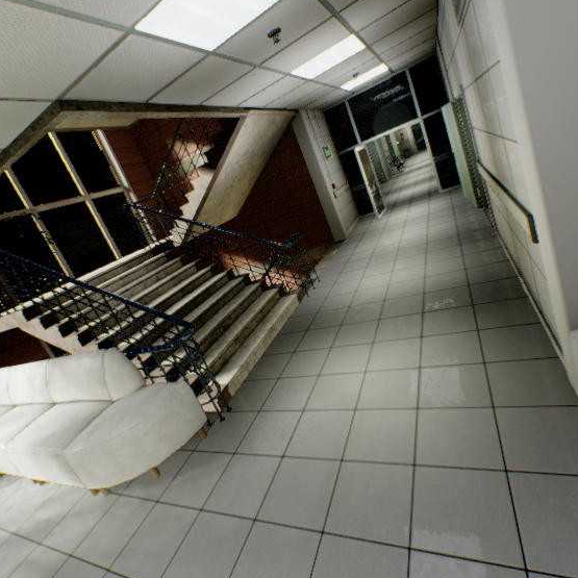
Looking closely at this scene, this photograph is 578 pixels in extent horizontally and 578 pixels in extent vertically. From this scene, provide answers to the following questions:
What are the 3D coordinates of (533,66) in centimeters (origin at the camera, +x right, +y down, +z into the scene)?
(113, -104, 155)

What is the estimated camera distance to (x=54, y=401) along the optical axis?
3.93 m

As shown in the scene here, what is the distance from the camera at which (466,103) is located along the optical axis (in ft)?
14.6

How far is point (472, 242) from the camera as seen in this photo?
5.23 m

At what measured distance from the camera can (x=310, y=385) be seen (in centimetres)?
345

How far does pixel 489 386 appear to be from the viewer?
260 centimetres

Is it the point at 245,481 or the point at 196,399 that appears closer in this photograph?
the point at 245,481

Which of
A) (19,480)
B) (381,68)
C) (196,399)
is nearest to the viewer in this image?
(196,399)

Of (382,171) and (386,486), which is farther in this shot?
(382,171)

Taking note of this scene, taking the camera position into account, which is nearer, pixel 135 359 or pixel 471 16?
pixel 471 16

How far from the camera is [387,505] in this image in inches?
82.2

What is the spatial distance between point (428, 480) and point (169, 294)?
4.21 meters

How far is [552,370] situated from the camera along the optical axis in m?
2.53

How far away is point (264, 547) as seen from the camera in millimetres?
2130

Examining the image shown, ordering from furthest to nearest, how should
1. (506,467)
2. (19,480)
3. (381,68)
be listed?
(381,68)
(19,480)
(506,467)

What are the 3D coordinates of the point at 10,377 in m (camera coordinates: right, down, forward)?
(-3.76, 1.18, 4.39)

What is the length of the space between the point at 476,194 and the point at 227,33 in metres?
5.50

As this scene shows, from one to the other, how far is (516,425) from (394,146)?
2124 cm

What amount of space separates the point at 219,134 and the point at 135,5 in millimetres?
3908

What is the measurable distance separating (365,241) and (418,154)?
18023mm

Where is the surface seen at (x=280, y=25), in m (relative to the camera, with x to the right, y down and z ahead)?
(-0.09, -2.51, 3.04)

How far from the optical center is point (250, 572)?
2027 millimetres

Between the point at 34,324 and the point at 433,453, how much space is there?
4860mm
